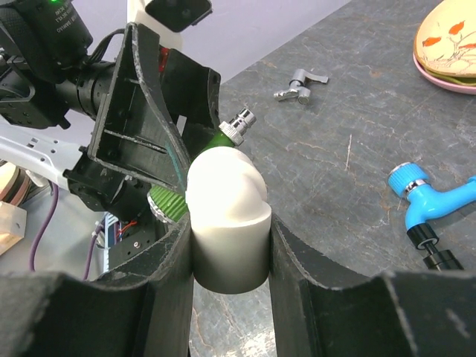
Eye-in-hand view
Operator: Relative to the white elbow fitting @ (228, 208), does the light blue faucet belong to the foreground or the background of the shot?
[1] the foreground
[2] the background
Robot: [2] the background
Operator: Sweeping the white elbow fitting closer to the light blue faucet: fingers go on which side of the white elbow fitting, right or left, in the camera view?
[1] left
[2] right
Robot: [1] left
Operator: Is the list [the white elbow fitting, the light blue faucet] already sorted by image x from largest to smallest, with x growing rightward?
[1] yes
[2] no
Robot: [2] no
